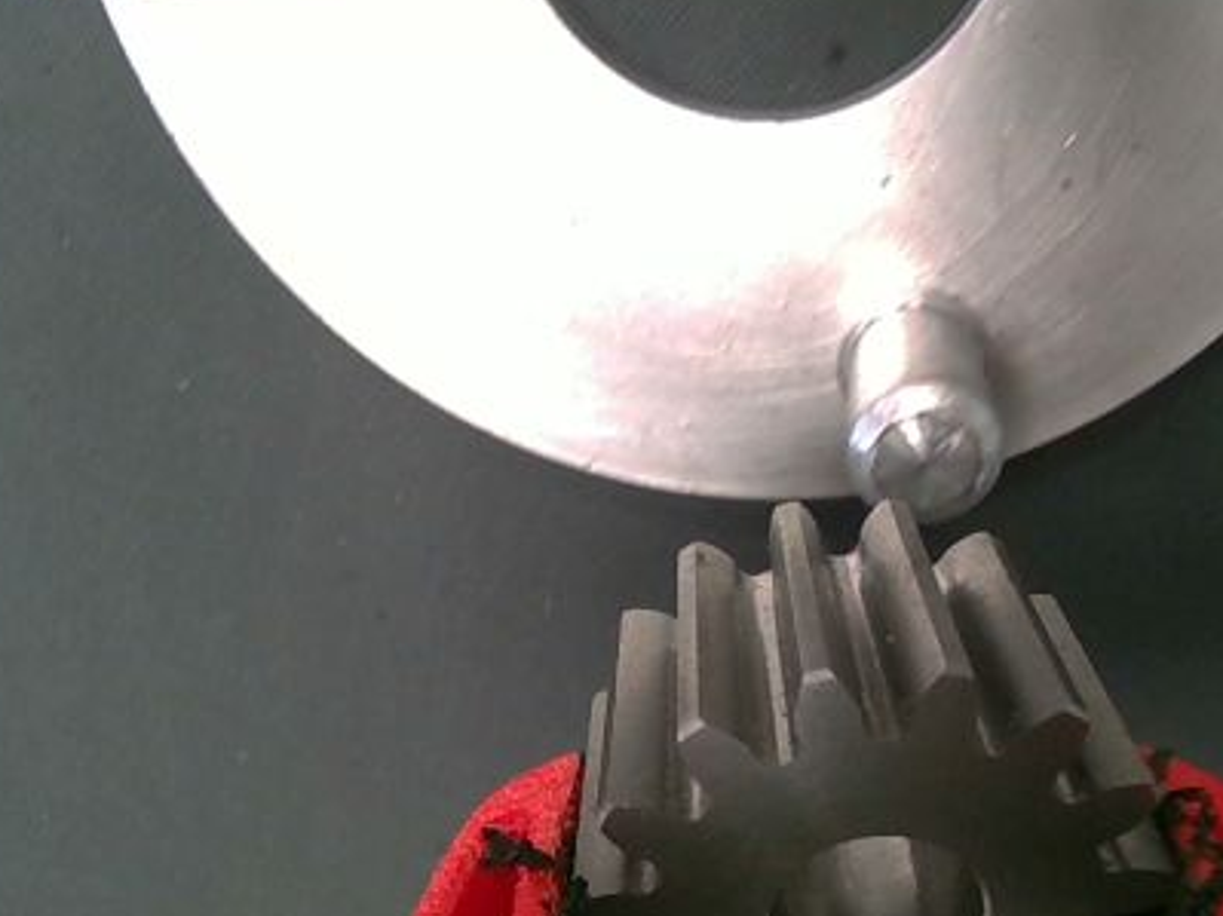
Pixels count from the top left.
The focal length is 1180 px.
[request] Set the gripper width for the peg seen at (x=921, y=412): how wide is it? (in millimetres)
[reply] 15 millimetres
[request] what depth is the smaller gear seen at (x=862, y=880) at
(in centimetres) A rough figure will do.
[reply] 9 centimetres
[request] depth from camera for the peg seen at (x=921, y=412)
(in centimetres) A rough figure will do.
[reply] 11 centimetres
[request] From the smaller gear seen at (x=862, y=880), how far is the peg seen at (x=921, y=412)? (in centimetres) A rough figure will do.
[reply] 4 centimetres
